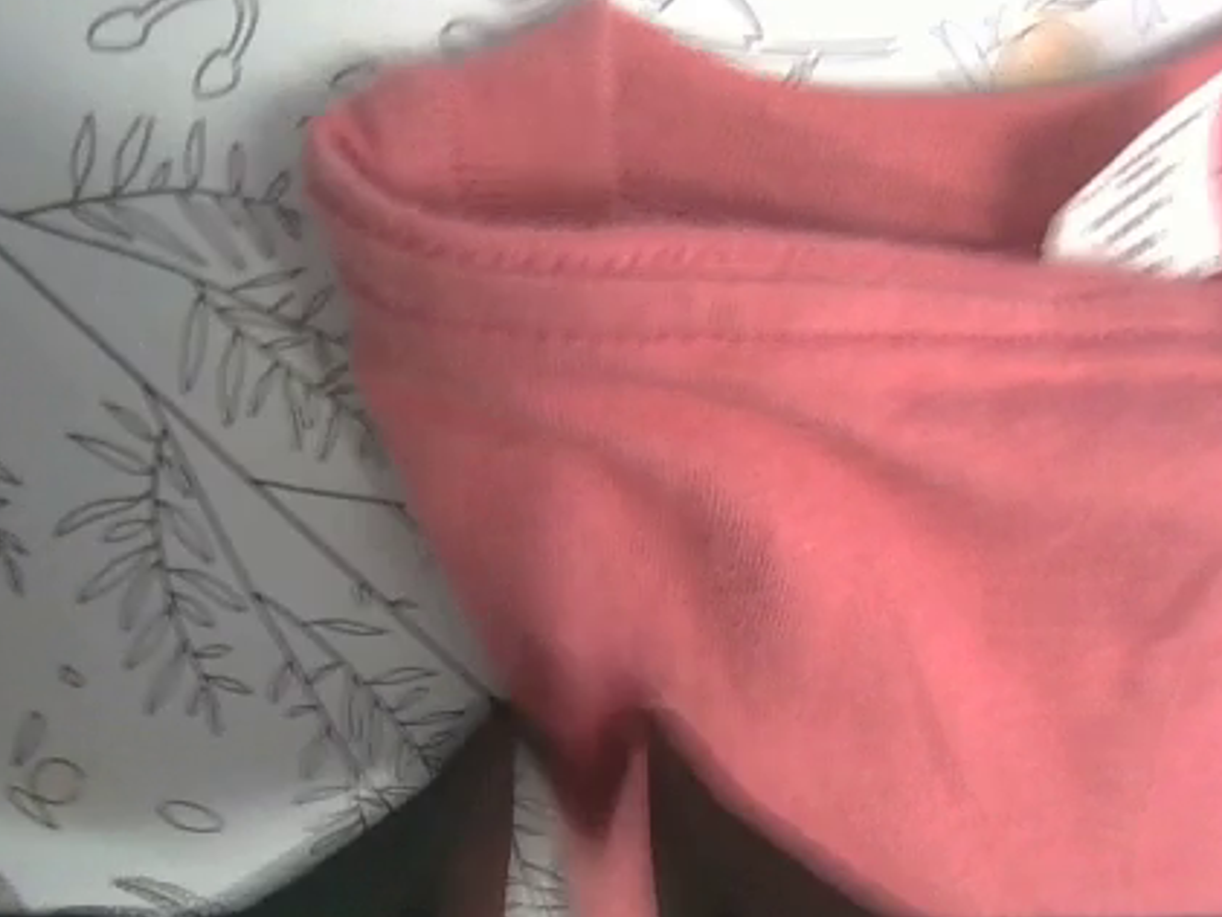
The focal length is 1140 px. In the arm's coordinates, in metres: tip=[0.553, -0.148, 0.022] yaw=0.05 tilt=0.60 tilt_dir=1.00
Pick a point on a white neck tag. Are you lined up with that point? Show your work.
White neck tag: at (1147, 216)
Spot straight below the gripper: (563, 719)
Gap right in the image ≈ 0.074 m
Gap up in the image ≈ 0.062 m
Image right, in the arm's axes = (cos(yaw), sin(yaw)) = (cos(0.05), sin(0.05)) = (0.999, 0.050)
Image up, in the arm's axes = (-sin(yaw), cos(yaw)) = (-0.050, 0.999)
Move = gap right × image right + gap up × image up = 0.074 × (0.999, 0.050) + 0.062 × (-0.050, 0.999) = (0.071, 0.066) m
Target = tip + move = (0.553, -0.148) + (0.071, 0.066) = (0.624, -0.082) m
Distance to move = √(0.071² + 0.066²) = 0.097 m
Lined up (within 0.02 m)? 0.097 ≥ 0.02, so no
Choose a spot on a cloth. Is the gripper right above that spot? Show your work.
Cloth: at (1058, 593)
Spot straight below the gripper: (563, 719)
Gap right in the image ≈ 0.076 m
Gap up in the image ≈ 0.008 m
Image right, in the arm's axes = (cos(yaw), sin(yaw)) = (cos(0.05), sin(0.05)) = (0.999, 0.050)
Image up, in the arm's axes = (-sin(yaw), cos(yaw)) = (-0.050, 0.999)
Move = gap right × image right + gap up × image up = 0.076 × (0.999, 0.050) + 0.008 × (-0.050, 0.999) = (0.076, 0.012) m
Target = tip + move = (0.553, -0.148) + (0.076, 0.012) = (0.629, -0.136) m
Distance to move = √(0.076² + 0.012²) = 0.077 m
Lined up (within 0.02 m)? 0.077 ≥ 0.02, so no
